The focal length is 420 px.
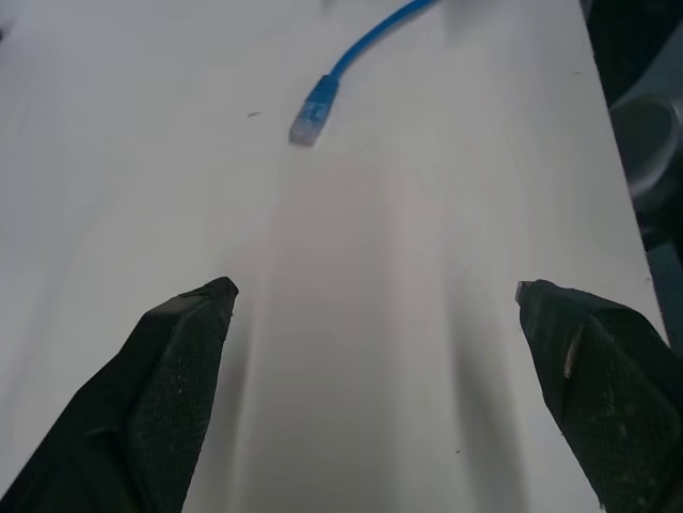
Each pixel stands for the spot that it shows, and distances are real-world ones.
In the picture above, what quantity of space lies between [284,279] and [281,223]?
0.025 meters

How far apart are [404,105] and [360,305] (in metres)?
0.101

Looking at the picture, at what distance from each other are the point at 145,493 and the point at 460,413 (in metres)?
0.101

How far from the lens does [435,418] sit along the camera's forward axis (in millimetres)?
134

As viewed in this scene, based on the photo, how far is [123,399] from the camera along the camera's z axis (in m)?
0.059

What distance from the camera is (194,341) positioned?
79mm

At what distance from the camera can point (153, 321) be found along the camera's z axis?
75 millimetres

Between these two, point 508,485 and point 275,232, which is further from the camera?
point 275,232

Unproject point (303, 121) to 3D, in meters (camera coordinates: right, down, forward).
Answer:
(-0.017, -0.063, 0.192)

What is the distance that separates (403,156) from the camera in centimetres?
18.3

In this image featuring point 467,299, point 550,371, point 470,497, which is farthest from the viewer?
point 467,299

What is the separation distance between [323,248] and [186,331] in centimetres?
9.4

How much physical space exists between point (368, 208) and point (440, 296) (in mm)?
46

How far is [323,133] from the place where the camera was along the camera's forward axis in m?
0.191

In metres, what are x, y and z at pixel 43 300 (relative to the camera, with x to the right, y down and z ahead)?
(-0.116, 0.016, 0.162)

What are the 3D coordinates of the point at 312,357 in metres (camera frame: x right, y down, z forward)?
(-0.010, 0.034, 0.145)

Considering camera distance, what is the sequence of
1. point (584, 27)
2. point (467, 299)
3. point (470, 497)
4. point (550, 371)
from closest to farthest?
point (550, 371) → point (470, 497) → point (467, 299) → point (584, 27)

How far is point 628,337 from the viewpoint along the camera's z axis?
6.7 cm

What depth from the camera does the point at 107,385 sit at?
62 mm

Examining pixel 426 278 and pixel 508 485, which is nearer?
pixel 508 485

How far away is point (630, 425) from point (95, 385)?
0.266ft

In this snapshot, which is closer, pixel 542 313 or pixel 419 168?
pixel 542 313

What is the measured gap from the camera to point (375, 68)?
8.17 inches
